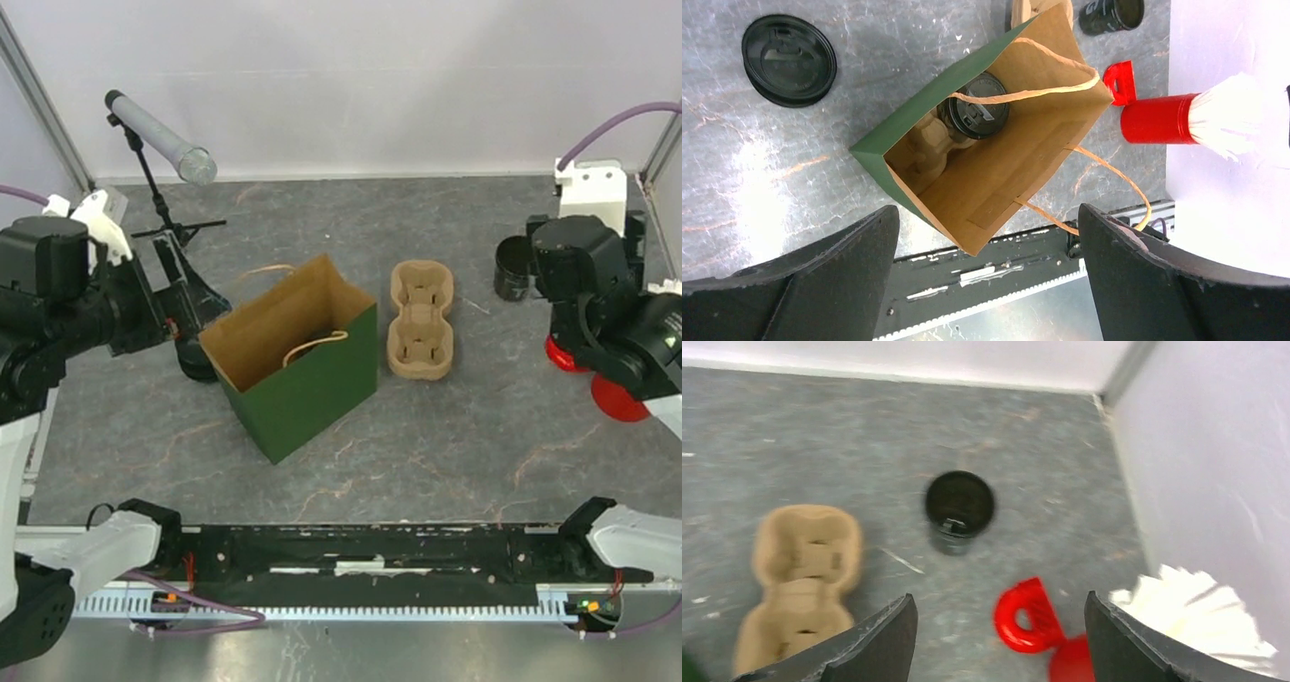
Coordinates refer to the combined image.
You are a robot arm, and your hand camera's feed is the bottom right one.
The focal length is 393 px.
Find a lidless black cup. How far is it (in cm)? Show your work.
Pixel: (959, 504)
Endpoints: (926, 512), (994, 512)
Apparent size = 994 - 926 = 68 px
Actual size ≈ 8.0 cm
Depth = focal length × actual size / apparent size = 393 × 8.0 / 68 = 46.2 cm
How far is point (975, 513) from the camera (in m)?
0.481
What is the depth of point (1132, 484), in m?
0.677
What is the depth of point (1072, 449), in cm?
67.0
